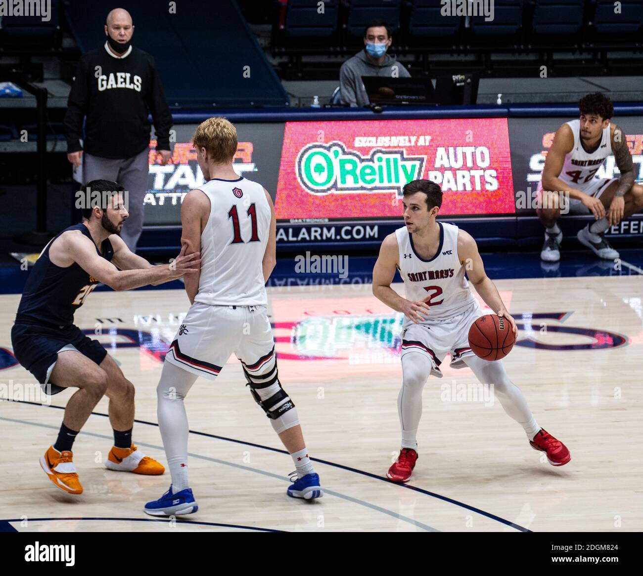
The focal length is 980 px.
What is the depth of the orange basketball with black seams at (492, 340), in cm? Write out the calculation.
Endpoints: (467, 337), (516, 337)
True size: about 24.6 cm
Size in the image = 516 - 467 = 49 px
Depth = focal length * true size / size in the image = 980 * 24.6 / 49 = 492.0 cm
